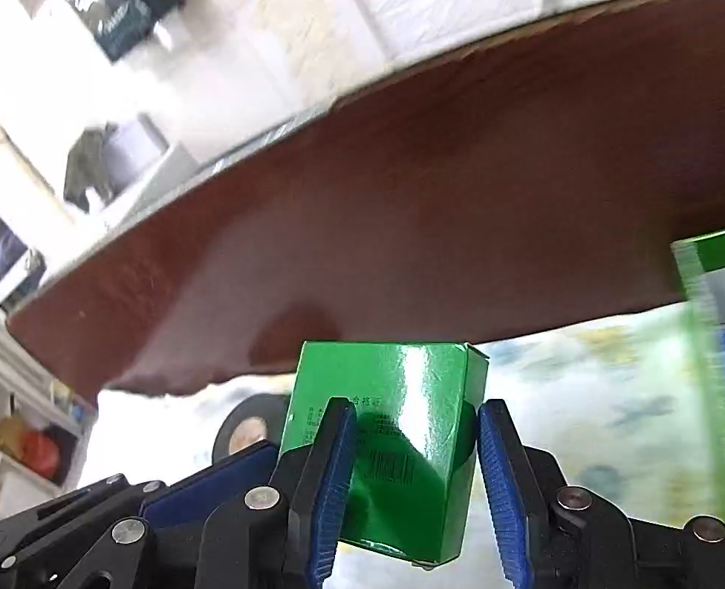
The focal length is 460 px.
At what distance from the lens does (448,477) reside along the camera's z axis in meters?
0.100

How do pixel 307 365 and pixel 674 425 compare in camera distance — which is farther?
pixel 674 425

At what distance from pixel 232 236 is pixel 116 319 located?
0.160m

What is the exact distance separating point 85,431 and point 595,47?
254.4cm

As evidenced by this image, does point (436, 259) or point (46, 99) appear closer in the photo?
point (436, 259)

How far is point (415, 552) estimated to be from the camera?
0.099 metres

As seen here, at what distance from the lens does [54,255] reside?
1.133 metres

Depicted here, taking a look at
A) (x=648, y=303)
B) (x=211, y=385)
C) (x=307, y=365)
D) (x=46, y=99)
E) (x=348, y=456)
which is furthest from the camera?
(x=46, y=99)

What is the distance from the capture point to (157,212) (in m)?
0.222

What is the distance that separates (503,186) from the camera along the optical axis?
17.0 cm

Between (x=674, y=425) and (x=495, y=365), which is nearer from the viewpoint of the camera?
(x=674, y=425)

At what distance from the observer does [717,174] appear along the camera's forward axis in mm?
137

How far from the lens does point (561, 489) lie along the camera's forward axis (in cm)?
7.4

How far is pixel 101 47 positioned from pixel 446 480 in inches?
31.40

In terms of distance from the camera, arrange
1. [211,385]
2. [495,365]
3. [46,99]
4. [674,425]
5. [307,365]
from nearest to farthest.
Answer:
[307,365] < [674,425] < [495,365] < [211,385] < [46,99]

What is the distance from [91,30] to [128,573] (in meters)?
0.801

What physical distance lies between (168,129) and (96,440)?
1.940 ft

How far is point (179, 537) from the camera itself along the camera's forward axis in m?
0.068

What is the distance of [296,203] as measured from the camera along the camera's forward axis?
20.0 cm

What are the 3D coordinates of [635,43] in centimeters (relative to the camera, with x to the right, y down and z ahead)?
(8.8, -8.4, 11.5)

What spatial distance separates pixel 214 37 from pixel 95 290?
543mm

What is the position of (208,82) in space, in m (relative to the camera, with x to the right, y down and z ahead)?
(-0.277, -0.364, 0.706)

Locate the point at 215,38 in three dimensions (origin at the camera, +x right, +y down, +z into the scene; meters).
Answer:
(-0.253, -0.416, 0.643)
